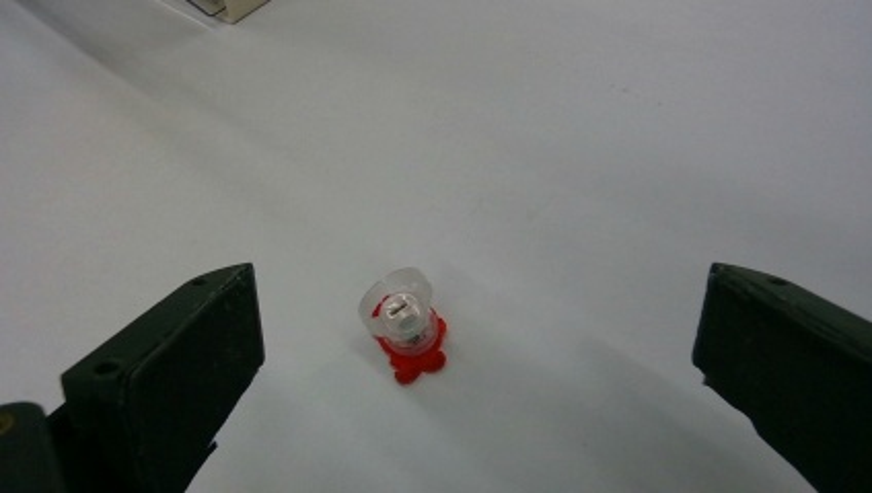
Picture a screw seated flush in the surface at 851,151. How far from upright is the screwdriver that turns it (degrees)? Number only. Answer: 0
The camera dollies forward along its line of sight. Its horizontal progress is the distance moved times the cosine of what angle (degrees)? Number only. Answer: 56
